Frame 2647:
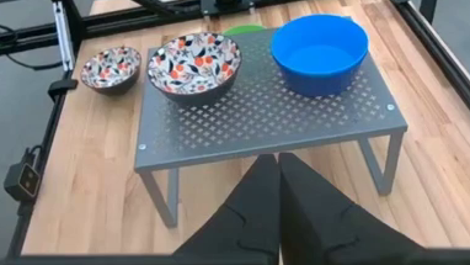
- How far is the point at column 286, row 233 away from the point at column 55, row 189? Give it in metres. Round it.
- 0.65 m
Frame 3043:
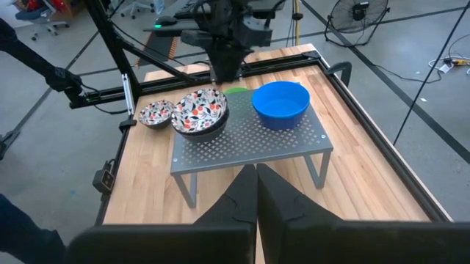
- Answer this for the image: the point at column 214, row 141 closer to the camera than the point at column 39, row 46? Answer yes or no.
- yes
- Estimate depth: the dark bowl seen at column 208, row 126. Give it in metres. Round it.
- 0.45 m
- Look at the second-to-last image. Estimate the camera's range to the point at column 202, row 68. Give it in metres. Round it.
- 0.53 m
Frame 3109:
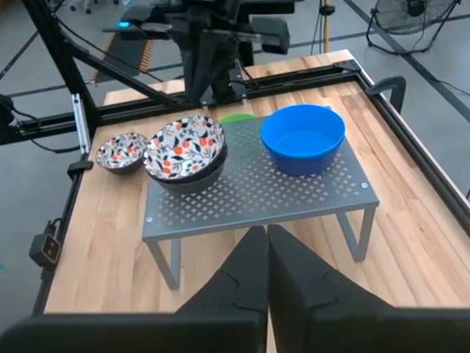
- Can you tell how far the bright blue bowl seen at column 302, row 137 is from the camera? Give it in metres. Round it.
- 0.54 m
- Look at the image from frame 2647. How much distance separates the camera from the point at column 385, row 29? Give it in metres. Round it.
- 0.81 m
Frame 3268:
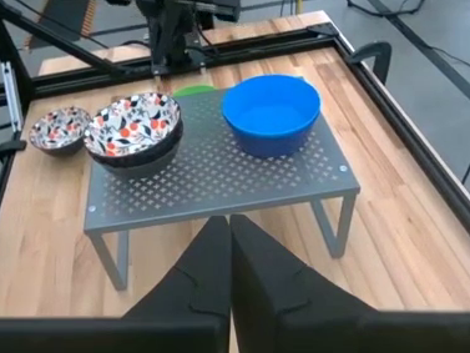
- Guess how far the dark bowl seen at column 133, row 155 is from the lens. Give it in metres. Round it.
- 0.43 m
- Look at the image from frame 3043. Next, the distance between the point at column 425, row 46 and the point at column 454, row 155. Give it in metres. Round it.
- 1.49 m
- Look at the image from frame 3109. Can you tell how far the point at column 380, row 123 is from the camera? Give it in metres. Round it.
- 0.80 m
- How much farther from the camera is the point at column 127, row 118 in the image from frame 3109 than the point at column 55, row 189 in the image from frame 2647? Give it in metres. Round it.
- 0.28 m
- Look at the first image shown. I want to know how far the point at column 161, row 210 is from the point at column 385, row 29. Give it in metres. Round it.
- 0.58 m
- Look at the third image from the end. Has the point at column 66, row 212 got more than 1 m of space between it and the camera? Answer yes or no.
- yes
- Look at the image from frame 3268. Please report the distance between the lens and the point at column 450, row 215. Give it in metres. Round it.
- 0.63 m
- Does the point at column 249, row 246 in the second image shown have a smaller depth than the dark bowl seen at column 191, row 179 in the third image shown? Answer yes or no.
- yes
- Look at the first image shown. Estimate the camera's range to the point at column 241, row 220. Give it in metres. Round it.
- 0.07 m
